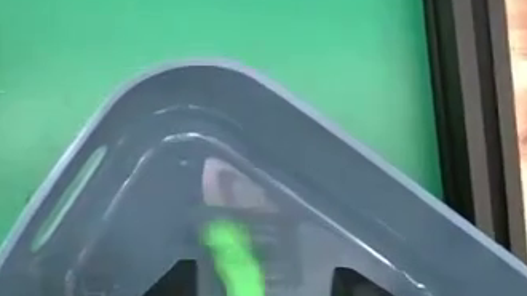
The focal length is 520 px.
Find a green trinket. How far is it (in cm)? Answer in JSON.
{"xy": [235, 264], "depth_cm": 18.4}
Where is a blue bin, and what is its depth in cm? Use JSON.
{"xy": [103, 232], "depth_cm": 16.7}
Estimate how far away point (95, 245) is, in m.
0.166
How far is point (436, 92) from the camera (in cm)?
19.9
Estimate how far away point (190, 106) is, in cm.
16.1
